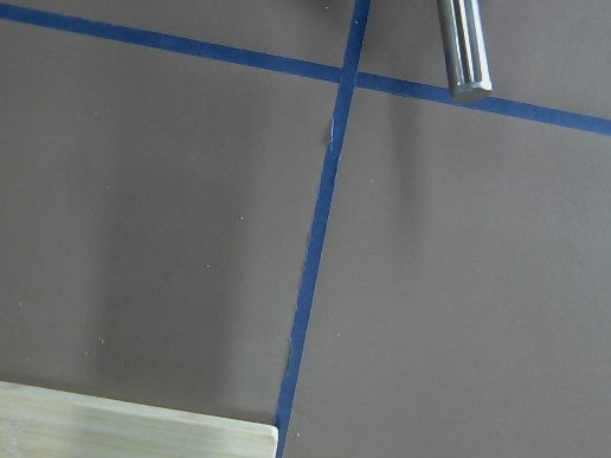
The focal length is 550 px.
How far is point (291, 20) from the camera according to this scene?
13.93 inches

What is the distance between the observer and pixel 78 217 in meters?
0.37

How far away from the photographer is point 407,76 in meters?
0.35

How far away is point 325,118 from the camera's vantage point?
0.36 m

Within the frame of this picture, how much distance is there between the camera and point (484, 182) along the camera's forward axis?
35.9cm

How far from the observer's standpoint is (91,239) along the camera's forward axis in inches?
14.51

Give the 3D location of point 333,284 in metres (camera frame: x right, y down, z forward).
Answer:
(0.019, 0.037, 0.367)

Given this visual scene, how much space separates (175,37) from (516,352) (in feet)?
1.01

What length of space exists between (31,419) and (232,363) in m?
0.13

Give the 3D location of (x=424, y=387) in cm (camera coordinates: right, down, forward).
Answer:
(8.0, 10.7, 37.1)

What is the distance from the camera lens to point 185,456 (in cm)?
36.4

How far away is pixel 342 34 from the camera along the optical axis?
35.4 centimetres

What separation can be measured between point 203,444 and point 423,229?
201mm

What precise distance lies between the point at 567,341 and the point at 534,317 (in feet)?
0.09

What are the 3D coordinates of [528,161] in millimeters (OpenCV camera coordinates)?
(148, -45, 357)

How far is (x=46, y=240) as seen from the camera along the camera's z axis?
14.55 inches

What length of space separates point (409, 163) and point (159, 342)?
205 mm
